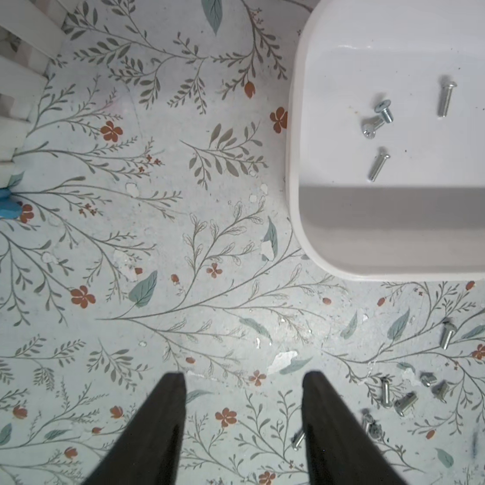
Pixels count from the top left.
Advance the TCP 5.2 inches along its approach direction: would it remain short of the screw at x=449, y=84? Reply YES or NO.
YES
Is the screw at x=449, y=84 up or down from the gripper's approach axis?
up
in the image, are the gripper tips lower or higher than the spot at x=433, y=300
lower
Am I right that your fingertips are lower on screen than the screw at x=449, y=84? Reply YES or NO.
YES
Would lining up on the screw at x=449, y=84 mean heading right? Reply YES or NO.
YES
